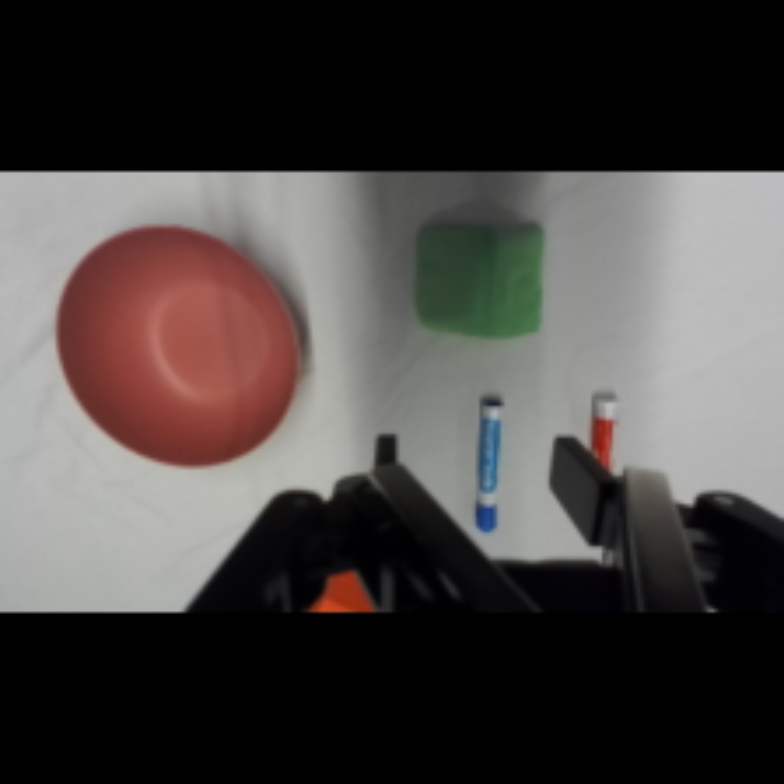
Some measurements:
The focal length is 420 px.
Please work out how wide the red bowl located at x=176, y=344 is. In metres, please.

0.180

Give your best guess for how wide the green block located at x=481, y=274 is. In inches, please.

3.8

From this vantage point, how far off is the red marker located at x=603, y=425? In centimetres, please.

35.9

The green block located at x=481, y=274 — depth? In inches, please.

12.7

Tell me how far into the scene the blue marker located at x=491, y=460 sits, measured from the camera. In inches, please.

14.4

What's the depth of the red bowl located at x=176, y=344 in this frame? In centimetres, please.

35.3

